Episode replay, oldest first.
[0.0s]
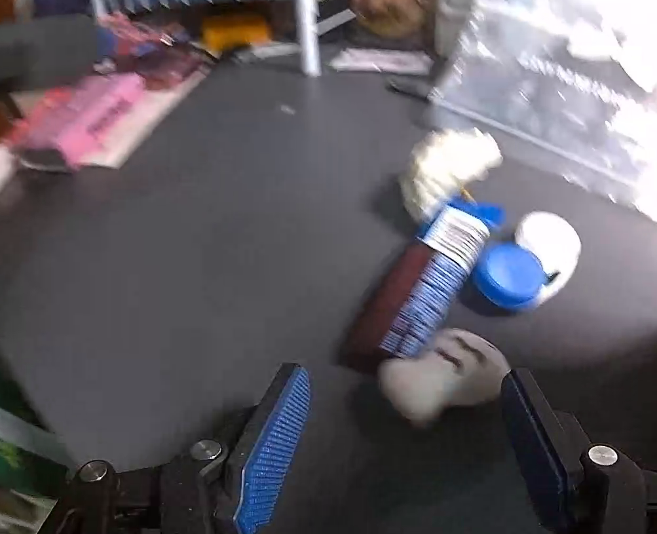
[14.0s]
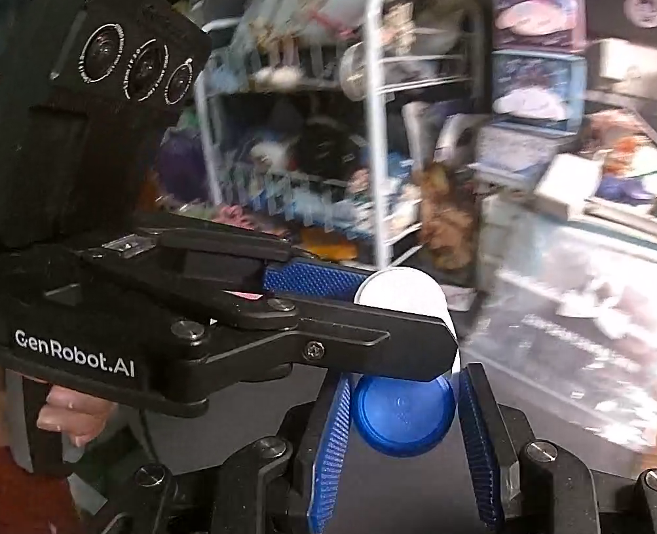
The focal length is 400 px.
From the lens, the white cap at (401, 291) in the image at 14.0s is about 12.9 centimetres away.
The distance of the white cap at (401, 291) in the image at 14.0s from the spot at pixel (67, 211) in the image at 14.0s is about 10.6 centimetres.
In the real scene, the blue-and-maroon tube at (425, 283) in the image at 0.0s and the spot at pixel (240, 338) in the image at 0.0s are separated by 8.3 centimetres, point to point.
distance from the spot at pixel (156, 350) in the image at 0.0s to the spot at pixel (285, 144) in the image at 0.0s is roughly 15.7 centimetres
